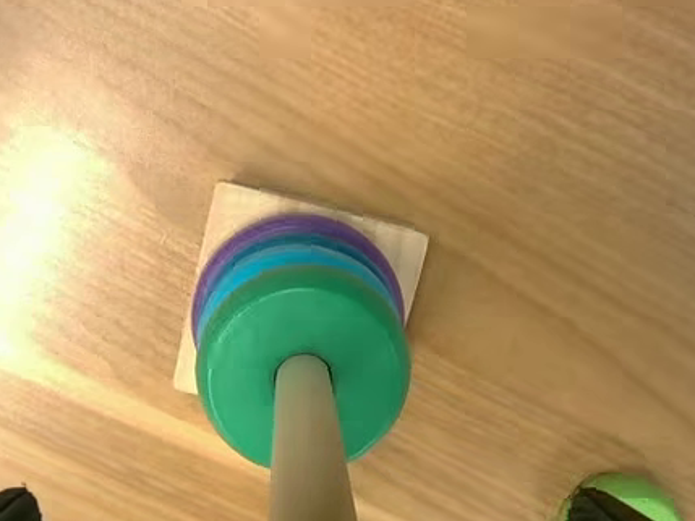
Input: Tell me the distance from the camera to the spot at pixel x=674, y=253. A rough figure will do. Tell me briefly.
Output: Depth: 273 millimeters.
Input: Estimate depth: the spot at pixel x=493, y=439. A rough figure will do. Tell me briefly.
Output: 279 millimeters, roughly.
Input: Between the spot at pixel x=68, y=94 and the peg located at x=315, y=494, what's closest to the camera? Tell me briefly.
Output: The peg located at x=315, y=494, it seems.
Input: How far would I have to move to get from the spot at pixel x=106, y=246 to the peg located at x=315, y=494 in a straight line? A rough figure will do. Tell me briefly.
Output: ~186 millimeters
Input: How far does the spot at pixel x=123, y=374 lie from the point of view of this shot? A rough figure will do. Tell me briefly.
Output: Approximately 259 millimeters.
